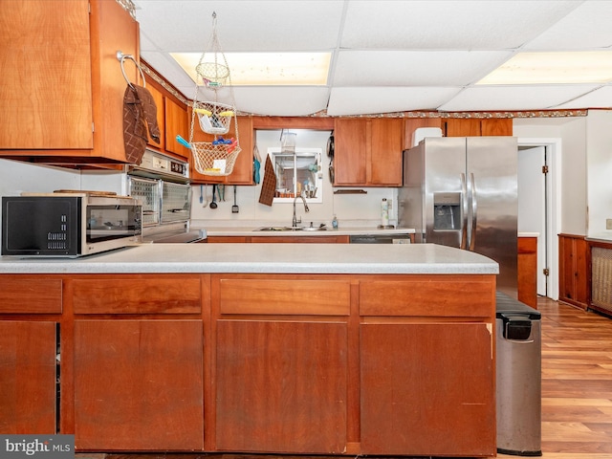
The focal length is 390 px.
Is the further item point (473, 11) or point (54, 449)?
point (473, 11)

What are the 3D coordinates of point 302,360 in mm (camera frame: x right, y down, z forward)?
(-14, 534, 1572)

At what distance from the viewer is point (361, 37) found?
7.88 feet

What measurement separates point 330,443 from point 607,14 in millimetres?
2667

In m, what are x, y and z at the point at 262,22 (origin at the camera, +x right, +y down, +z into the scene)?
(-0.25, -1.20, 2.25)

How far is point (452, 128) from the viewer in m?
4.13

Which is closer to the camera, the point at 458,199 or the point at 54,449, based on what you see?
the point at 54,449

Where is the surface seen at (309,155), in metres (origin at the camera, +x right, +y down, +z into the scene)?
(0.04, -0.86, 4.47)

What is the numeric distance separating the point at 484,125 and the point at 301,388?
11.9 feet

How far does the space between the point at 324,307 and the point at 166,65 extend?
2.30m

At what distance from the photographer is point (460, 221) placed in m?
3.50

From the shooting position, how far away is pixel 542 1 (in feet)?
6.59

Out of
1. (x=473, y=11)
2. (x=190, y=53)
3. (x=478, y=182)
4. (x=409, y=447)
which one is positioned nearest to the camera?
(x=409, y=447)

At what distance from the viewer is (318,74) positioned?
324 centimetres

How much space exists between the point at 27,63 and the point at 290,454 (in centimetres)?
203

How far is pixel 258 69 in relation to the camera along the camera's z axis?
3.16 m

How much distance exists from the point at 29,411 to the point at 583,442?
243cm

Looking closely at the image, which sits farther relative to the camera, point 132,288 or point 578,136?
point 578,136

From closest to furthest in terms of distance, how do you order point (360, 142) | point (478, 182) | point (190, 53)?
point (190, 53)
point (478, 182)
point (360, 142)

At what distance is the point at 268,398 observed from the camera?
1.58 metres

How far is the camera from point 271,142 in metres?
4.46

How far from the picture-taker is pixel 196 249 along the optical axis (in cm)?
204

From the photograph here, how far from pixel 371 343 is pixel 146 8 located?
6.73 ft
